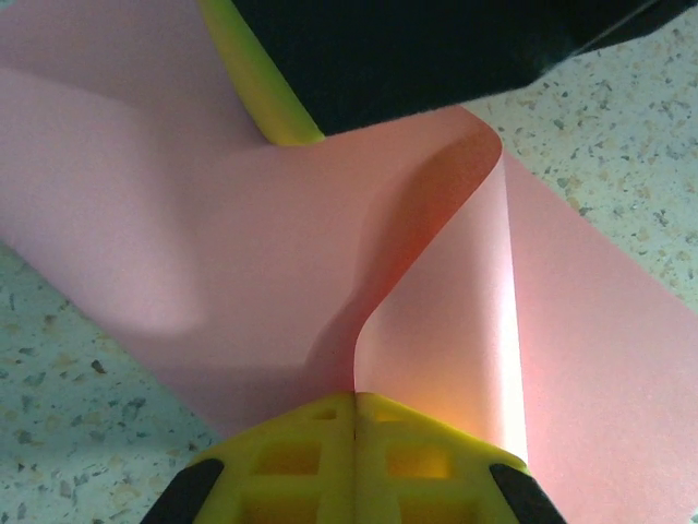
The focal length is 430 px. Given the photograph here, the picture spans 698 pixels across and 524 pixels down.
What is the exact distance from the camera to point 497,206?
10.6 cm

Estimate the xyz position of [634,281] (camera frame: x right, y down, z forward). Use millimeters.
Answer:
(75, 5, 110)

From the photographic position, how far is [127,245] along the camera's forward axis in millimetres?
95

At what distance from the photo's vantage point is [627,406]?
10.4cm

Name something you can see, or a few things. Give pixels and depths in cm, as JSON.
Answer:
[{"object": "paper", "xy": [218, 273], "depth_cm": 9.6}]

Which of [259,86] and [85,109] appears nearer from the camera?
[259,86]

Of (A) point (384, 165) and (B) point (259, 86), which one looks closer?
(B) point (259, 86)

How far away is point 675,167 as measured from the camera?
0.382 ft

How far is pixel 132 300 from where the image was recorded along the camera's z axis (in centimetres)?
9.4

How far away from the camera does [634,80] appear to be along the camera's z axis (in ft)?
0.386

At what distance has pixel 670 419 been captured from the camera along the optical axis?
0.105m

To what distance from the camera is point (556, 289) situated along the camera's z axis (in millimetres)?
106

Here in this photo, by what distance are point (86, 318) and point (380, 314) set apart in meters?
0.066

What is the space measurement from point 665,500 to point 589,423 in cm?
2.7

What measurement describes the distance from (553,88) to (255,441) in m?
0.113

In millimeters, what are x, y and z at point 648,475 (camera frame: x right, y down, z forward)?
(74, 52, 103)

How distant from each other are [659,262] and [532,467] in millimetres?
64

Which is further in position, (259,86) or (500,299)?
(500,299)
